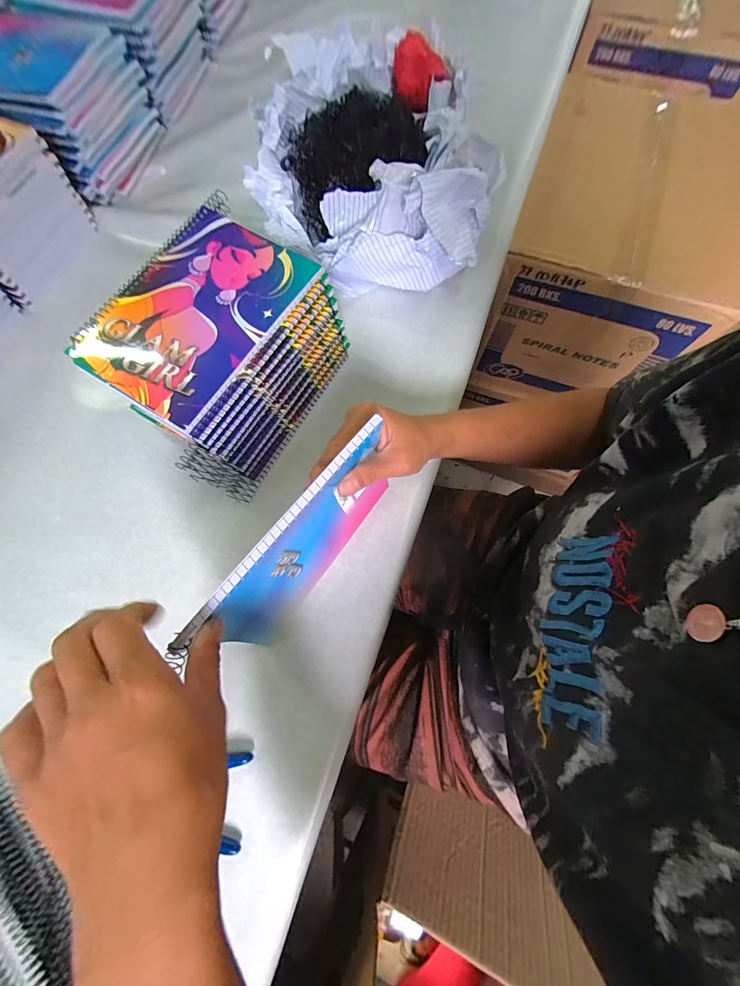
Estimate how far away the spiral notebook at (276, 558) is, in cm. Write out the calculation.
Endpoints: (382, 428), (174, 667)
Real span ≈ 25.8 cm
Span in pixels = sqrt((382 - 174)^2 + (667 - 428)^2) = 317 px
Focal length ≈ 370 px
Distance = focal length * real span / span in pixels = 370 * 25.8 / 317 = 30.1 cm
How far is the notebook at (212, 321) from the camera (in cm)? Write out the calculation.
Endpoints: (260, 235), (126, 395)
Real span ≈ 18.9 cm
Span in pixels = sqrt((260 - 126)^2 + (395 - 235)^2) = 209 px
Distance = focal length * real span / span in pixels = 370 * 18.9 / 209 = 33.5 cm
